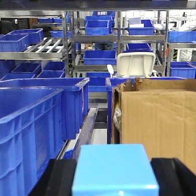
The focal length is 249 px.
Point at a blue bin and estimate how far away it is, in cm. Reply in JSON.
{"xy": [1, 142], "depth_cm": 33.0}
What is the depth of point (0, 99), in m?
0.722
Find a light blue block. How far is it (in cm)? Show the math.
Position in the image: (115, 180)
Opposite edges: (72, 191), (158, 191)
Apparent size = 158 - 72 = 86 px
Real size ≈ 3.1 cm
Depth = focal length × real size / apparent size = 249 × 3.1 / 86 = 9.0 cm
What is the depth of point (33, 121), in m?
0.449
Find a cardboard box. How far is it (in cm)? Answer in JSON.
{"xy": [194, 133], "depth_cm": 42.3}
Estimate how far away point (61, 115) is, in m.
0.732
